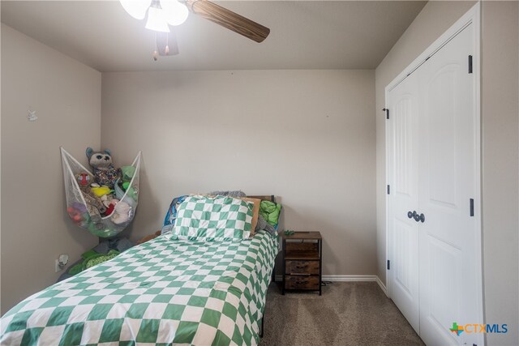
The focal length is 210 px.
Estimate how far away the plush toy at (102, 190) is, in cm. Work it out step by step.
Edge pixels: (90, 188), (111, 192)
Physical size ~ 23.9 cm
Size in pixels = sqrt((111 - 90)**2 + (192 - 188)**2) = 21 px
Distance = focal length * physical size / size in pixels = 210 * 23.9 / 21 = 239.0 cm
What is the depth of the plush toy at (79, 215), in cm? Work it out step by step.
Edge pixels: (72, 203), (84, 226)
Physical size ~ 27.2 cm
Size in pixels = sqrt((84 - 72)**2 + (226 - 203)**2) = 26 px
Distance = focal length * physical size / size in pixels = 210 * 27.2 / 26 = 219.7 cm
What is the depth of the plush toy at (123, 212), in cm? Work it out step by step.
Edge pixels: (120, 200), (120, 224)
Physical size ~ 26.8 cm
Size in pixels = 224 - 200 = 24 px
Distance = focal length * physical size / size in pixels = 210 * 26.8 / 24 = 234.5 cm
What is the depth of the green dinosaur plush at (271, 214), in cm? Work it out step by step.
Edge pixels: (275, 202), (275, 229)
Physical size ~ 31.1 cm
Size in pixels = 229 - 202 = 27 px
Distance = focal length * physical size / size in pixels = 210 * 31.1 / 27 = 241.9 cm
